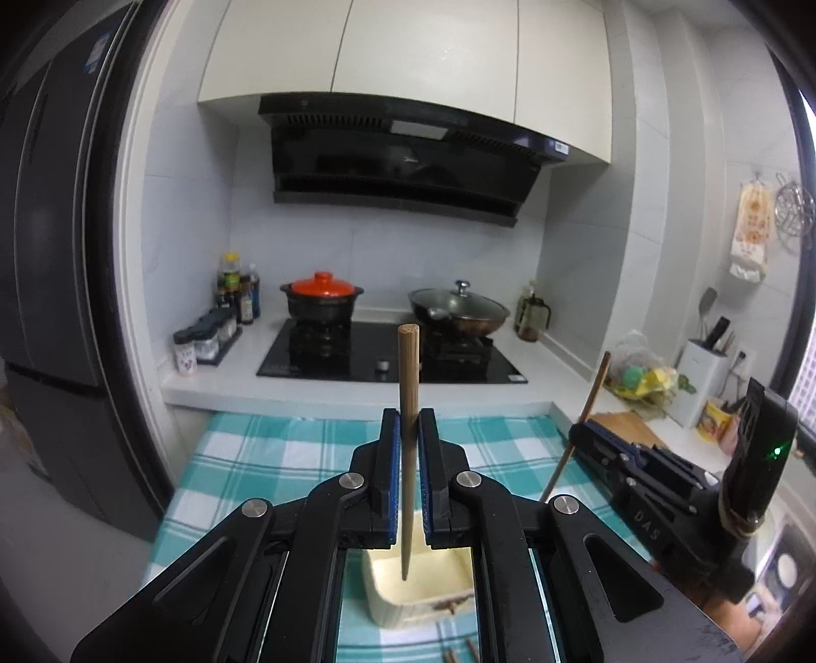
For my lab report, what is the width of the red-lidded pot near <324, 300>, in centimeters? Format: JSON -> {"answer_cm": 19.6}
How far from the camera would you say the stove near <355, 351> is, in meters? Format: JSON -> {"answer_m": 0.925}
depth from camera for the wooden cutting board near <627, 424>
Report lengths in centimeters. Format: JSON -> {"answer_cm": 64.4}
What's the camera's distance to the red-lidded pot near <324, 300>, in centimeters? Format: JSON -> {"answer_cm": 83.0}
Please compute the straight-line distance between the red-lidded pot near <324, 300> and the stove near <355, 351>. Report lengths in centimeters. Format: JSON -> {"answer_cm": 18.4}
